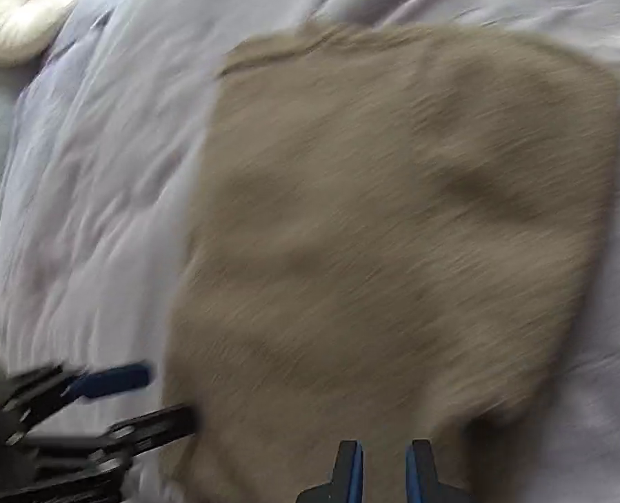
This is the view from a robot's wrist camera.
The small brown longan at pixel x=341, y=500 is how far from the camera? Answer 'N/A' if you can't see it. N/A
